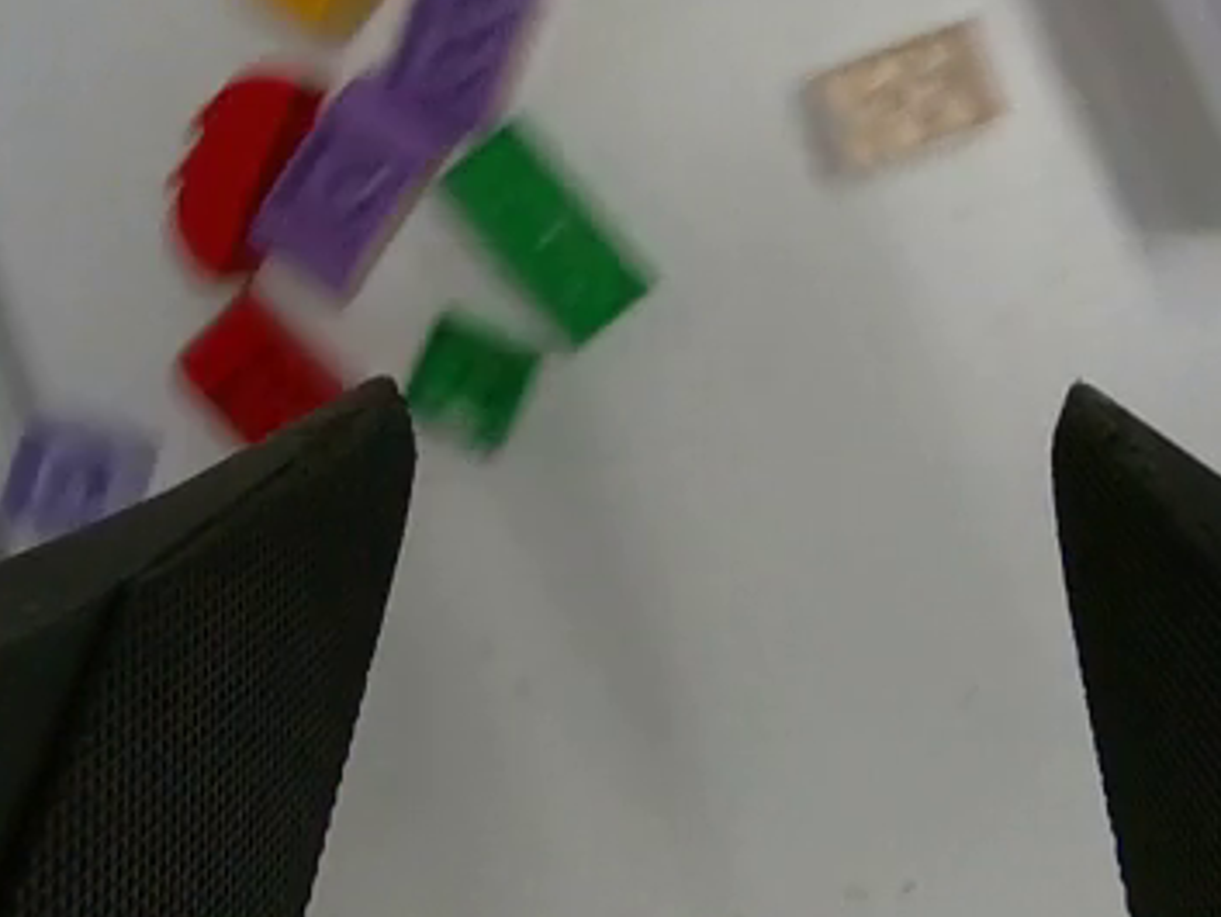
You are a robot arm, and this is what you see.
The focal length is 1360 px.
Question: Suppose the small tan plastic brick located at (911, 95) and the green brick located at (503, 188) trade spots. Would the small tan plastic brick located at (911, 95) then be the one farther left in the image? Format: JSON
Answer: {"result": "yes"}

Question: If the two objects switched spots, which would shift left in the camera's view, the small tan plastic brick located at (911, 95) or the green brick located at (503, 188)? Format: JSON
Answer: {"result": "the small tan plastic brick"}

